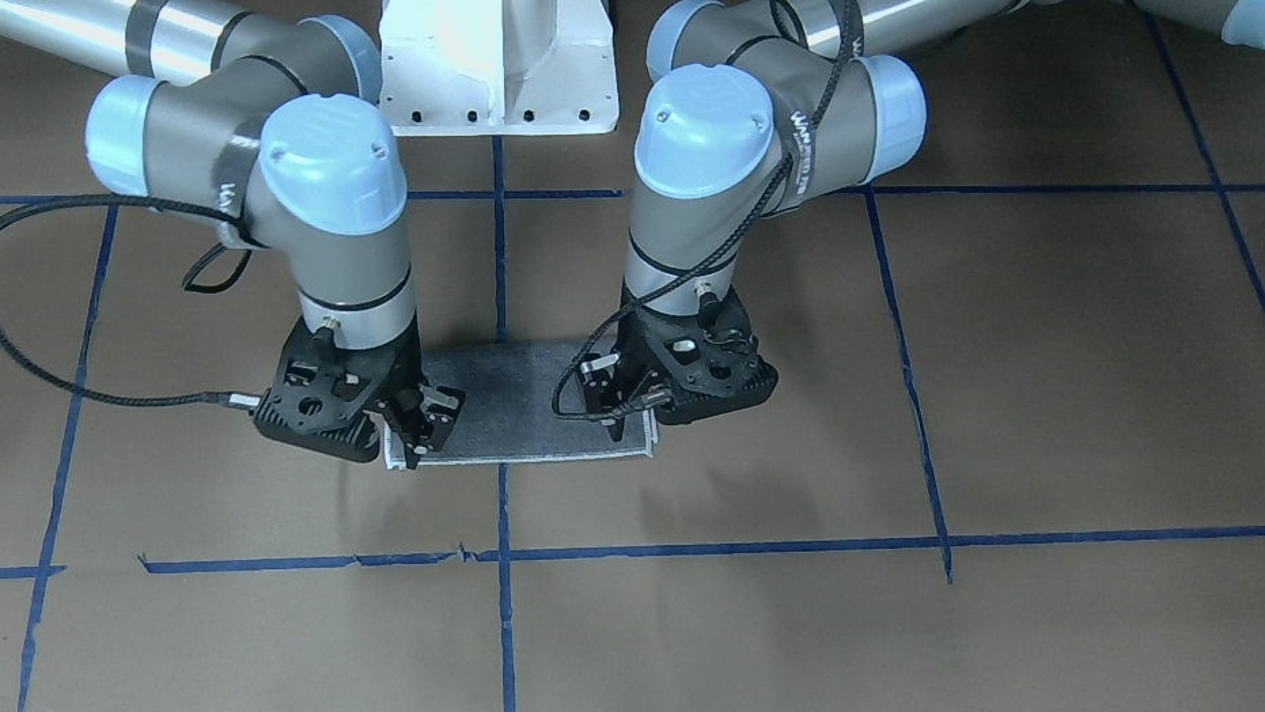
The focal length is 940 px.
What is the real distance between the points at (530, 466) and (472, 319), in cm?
16.6
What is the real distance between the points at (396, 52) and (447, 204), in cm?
21.0
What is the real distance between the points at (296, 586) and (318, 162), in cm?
42.5
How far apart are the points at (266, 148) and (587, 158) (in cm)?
56.0
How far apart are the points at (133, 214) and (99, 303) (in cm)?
10.9
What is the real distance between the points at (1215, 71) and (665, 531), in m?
0.90
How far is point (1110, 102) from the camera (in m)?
1.08
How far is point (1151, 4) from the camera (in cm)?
75.1
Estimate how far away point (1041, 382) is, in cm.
92.8
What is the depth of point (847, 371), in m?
0.92
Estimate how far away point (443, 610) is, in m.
0.81
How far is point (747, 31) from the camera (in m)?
0.65
